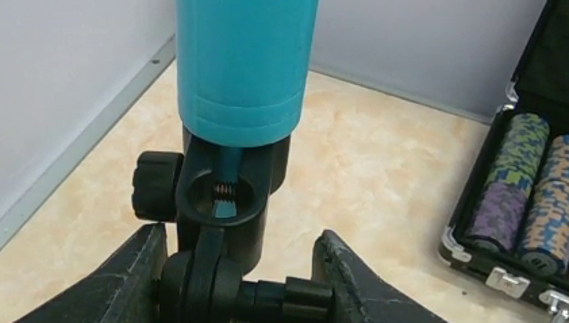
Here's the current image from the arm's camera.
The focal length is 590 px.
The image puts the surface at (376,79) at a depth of 30.2 inches.
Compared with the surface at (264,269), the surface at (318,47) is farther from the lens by 10.2 inches.
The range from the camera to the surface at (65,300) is 3.7 inches.
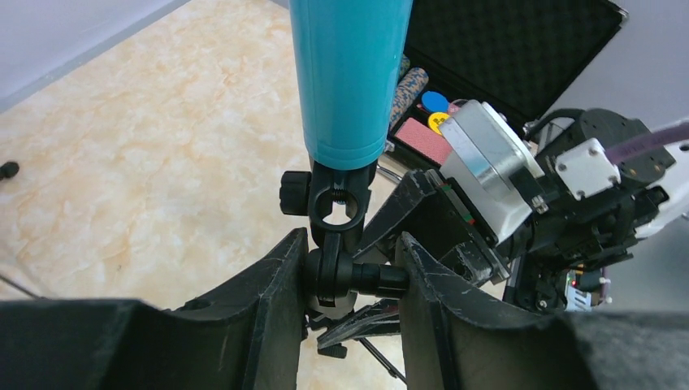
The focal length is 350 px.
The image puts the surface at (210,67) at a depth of 22.7 inches.
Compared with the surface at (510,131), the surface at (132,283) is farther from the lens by 9.0 inches.
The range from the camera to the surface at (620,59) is 22.5 inches.
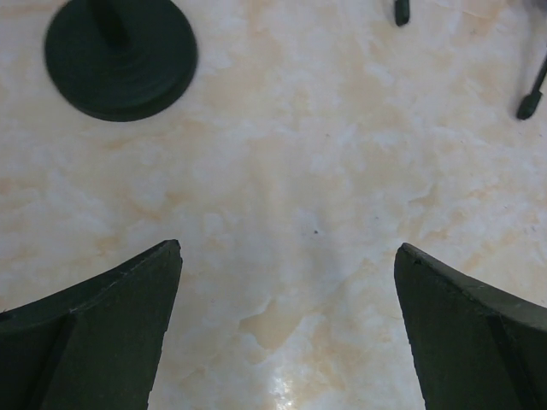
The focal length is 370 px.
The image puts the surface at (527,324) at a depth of 2.7 inches.
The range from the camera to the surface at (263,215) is 10.4 inches.
